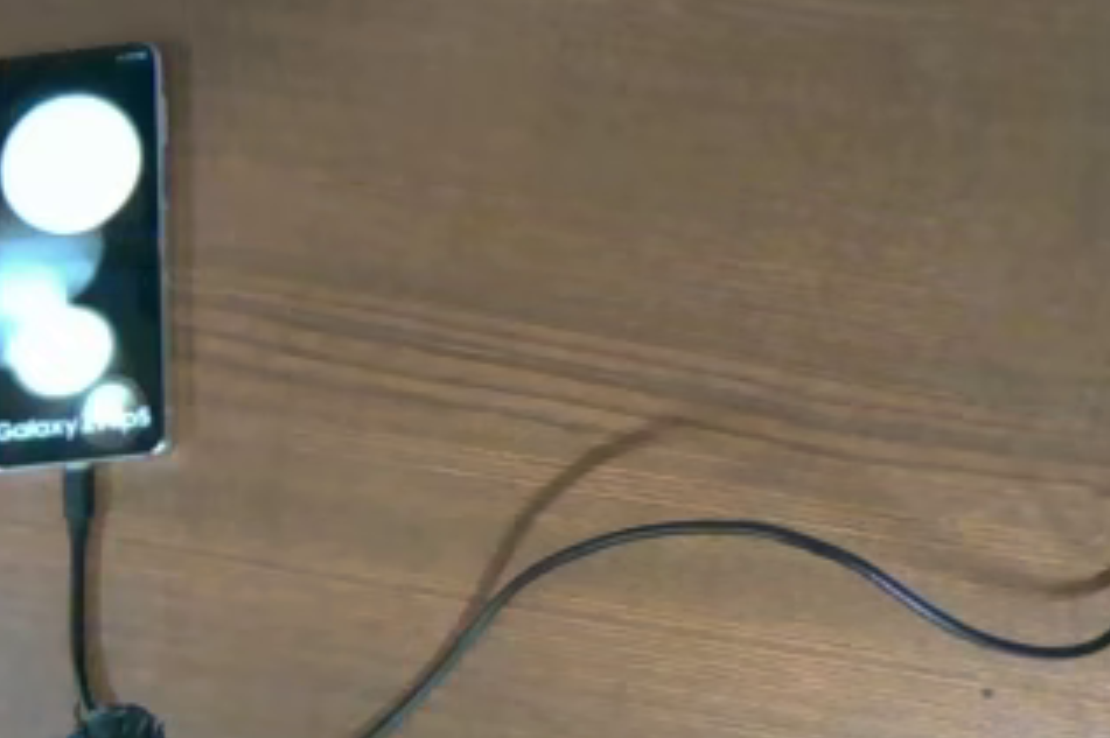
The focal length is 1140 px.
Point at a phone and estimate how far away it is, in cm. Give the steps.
Position in the image: (75, 344)
Edges: (73, 50), (73, 463)
Size in the image = 463 - 50 = 413 px
Real size ≈ 16.8 cm
Depth = focal length · real size / size in the image = 1140 · 16.8 / 413 = 46.4 cm
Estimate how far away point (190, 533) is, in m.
0.423
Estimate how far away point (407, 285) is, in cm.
44.1
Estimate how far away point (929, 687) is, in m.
0.409
